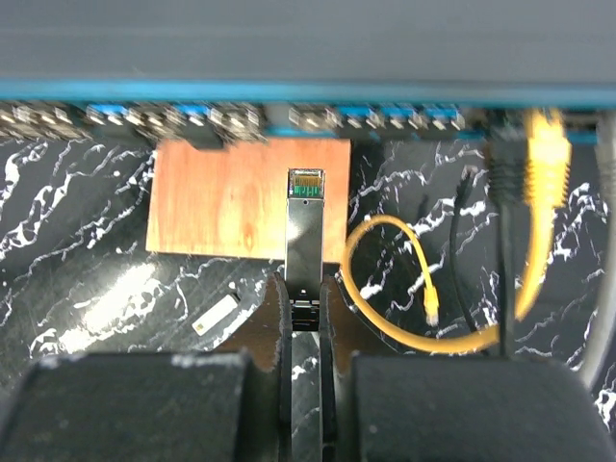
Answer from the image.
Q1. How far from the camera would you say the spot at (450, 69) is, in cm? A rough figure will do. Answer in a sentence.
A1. The spot at (450, 69) lies at roughly 12 cm from the camera.

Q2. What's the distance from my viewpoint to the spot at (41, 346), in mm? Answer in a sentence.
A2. The spot at (41, 346) appears at a camera distance of 420 mm.

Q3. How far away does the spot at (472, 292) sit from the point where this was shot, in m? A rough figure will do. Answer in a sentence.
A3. The depth of the spot at (472, 292) is 0.43 m.

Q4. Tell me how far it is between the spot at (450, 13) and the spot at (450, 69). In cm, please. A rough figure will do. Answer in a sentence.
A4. A string stretched from the spot at (450, 13) to the spot at (450, 69) would measure 2 cm.

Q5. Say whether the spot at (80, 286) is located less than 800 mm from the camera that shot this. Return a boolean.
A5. True

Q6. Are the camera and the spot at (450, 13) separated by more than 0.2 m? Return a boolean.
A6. False

